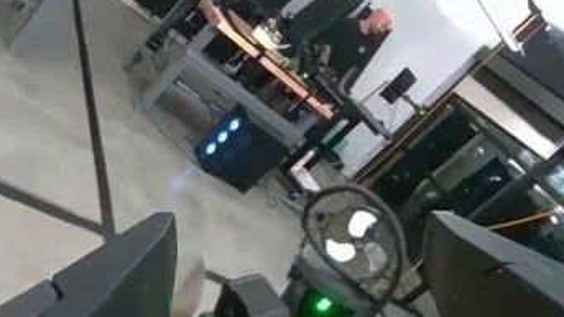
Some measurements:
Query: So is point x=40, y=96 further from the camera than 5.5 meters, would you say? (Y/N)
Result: N
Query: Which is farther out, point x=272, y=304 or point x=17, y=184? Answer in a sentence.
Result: Of point x=272, y=304 and point x=17, y=184, the one sitting further away is point x=17, y=184.
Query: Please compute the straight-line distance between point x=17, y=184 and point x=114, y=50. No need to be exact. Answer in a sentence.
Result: The distance separating point x=17, y=184 and point x=114, y=50 is roughly 2.2 meters.
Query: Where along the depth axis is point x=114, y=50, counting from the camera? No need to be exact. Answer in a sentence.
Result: Measured from the camera, point x=114, y=50 is 4.0 meters away.
